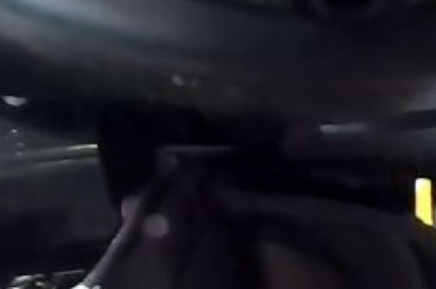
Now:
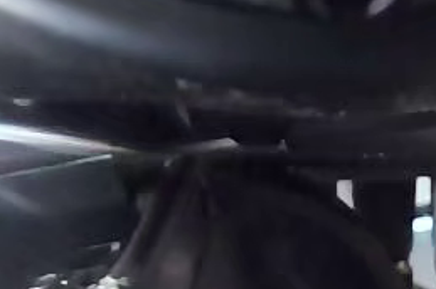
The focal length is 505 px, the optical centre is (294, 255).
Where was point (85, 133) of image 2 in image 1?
moved
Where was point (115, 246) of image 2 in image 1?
moved
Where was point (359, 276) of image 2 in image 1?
moved
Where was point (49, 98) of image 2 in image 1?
on the gripper
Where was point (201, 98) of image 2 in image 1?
on the gripper
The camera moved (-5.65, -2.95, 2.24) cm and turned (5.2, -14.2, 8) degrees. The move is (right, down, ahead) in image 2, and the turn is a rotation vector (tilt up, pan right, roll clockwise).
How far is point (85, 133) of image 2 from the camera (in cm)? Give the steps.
In image 1: it moved, so can't triangulate
Depth by eye ~ 6.4 cm
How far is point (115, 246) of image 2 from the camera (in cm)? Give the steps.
In image 1: it moved, so can't triangulate
Depth by eye ~ 6.9 cm
